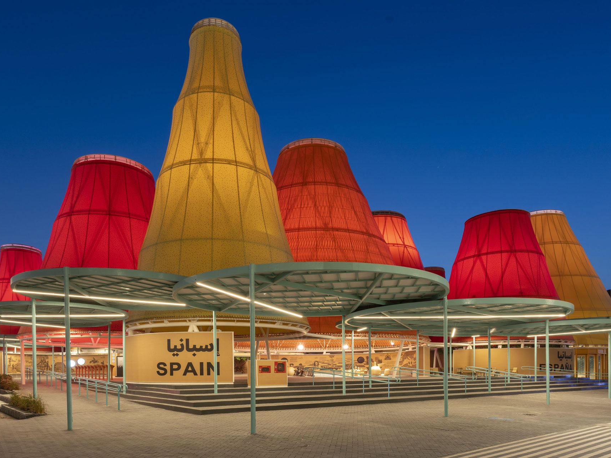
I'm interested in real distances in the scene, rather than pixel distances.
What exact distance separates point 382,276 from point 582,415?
8588 mm

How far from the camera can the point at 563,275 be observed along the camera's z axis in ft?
145

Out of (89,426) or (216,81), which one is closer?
(89,426)

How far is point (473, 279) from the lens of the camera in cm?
3747

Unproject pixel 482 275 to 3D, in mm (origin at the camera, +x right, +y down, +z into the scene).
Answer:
(12008, 3152, 36983)

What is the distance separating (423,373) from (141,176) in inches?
997

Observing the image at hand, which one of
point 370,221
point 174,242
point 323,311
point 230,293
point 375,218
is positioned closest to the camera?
point 230,293

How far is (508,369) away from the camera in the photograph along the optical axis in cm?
2962

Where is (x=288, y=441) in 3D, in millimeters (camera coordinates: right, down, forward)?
(-356, 4423, 11268)

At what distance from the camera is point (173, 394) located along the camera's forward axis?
18657 millimetres

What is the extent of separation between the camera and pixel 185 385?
1989 centimetres

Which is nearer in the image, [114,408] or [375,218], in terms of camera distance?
[114,408]

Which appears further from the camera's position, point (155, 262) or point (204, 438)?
point (155, 262)

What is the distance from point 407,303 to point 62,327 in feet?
76.3

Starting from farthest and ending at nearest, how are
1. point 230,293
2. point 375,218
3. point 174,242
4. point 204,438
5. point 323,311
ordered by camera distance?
1. point 375,218
2. point 174,242
3. point 323,311
4. point 230,293
5. point 204,438

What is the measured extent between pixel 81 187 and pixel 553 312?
27738 mm

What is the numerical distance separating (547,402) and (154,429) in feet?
49.7

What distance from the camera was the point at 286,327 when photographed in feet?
88.3

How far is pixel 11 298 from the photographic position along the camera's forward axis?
43.4 m

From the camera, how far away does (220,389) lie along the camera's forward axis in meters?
19.3

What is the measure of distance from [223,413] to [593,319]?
45.9 ft

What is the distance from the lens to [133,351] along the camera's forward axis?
21235 millimetres

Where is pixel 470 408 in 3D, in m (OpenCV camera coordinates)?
(5.57, 6.09, 18.47)
